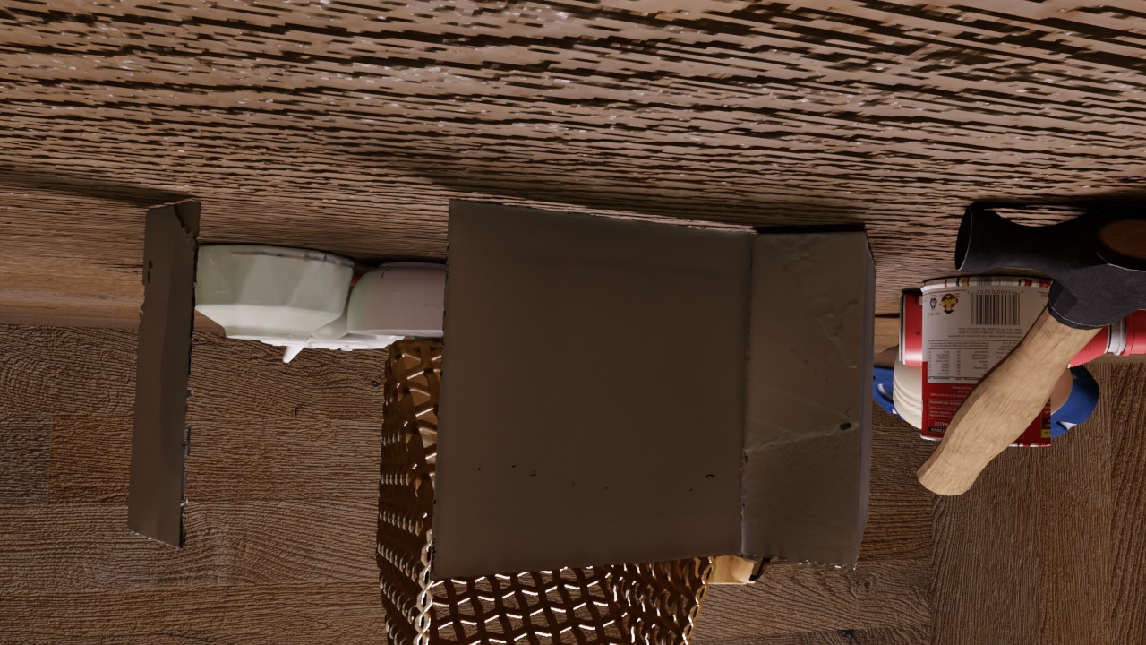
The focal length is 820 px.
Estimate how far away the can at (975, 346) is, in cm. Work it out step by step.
Opposite edges: (1013, 276), (1013, 445)
Real size ≈ 12.4 cm
Size in the image = 445 − 276 = 169 px
Distance from the camera = focal length × real size ÷ size in the image = 820 × 12.4 ÷ 169 = 60.2 cm
